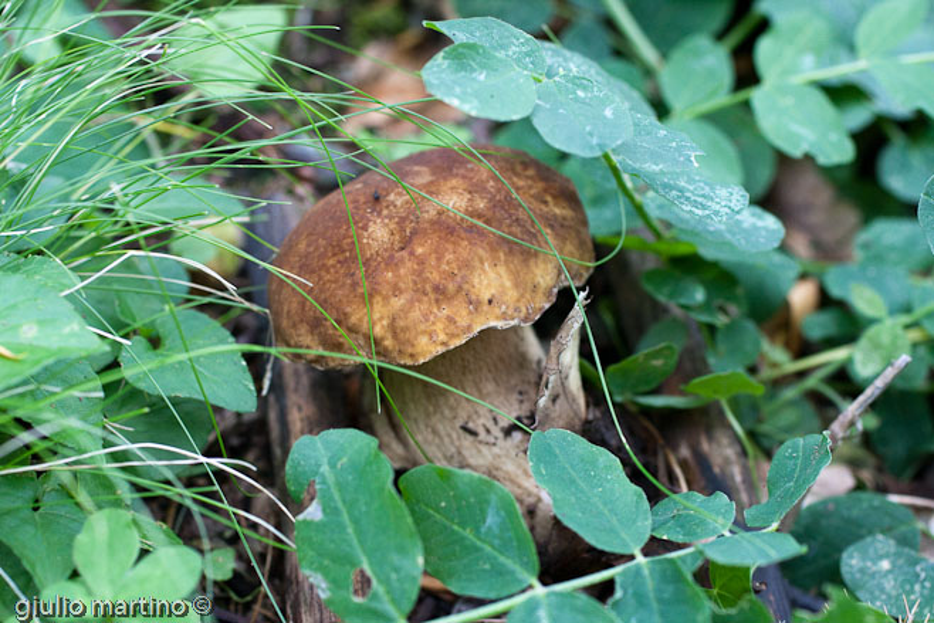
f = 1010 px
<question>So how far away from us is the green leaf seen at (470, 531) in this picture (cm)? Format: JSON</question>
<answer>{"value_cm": 21.4}</answer>
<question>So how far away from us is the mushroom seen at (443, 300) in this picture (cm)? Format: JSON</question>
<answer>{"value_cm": 24.0}</answer>
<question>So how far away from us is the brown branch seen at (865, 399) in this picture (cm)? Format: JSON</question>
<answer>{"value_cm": 26.6}</answer>
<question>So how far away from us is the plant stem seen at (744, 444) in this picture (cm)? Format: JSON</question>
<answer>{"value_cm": 30.1}</answer>
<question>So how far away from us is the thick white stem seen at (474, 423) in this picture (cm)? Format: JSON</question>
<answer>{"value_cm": 27.8}</answer>
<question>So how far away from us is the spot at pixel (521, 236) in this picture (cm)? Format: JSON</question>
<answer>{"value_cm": 25.1}</answer>
